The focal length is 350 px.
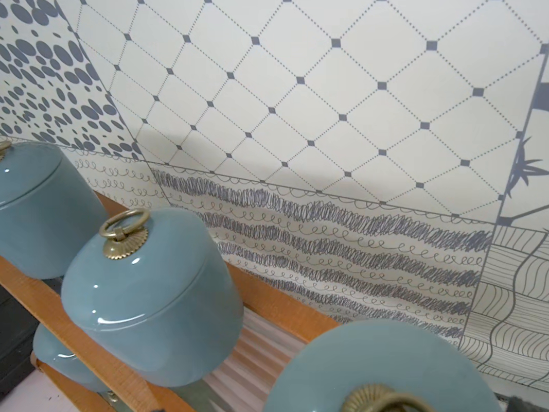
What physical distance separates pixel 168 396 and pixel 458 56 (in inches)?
10.61

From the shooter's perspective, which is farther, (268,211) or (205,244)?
(268,211)

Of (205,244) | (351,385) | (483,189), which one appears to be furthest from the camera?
(483,189)

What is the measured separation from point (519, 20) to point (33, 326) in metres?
0.709

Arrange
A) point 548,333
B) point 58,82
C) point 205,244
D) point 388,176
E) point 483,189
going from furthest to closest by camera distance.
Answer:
point 58,82
point 548,333
point 388,176
point 483,189
point 205,244

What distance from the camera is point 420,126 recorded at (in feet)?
0.839

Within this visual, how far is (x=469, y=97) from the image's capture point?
225 millimetres

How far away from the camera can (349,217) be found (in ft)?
1.181

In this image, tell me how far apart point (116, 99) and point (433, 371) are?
0.417m

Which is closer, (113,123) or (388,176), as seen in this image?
(388,176)

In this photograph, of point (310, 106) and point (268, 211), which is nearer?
point (310, 106)

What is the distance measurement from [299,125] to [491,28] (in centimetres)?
16.4

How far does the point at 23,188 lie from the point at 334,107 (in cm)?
22.7

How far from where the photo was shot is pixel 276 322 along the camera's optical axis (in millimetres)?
233

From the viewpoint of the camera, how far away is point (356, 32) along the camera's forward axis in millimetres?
239

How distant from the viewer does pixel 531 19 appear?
18.1cm

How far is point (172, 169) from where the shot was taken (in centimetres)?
45.9

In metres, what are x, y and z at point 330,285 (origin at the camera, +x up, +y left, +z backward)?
(-0.101, -0.079, -0.463)

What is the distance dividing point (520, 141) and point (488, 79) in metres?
0.050

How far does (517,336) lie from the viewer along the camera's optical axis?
0.350m

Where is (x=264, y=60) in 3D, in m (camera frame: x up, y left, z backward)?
(0.109, 0.005, -0.292)

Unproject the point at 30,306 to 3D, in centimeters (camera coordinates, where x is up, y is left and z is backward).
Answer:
(-7.3, 18.2, -29.8)

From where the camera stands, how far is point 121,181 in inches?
21.33
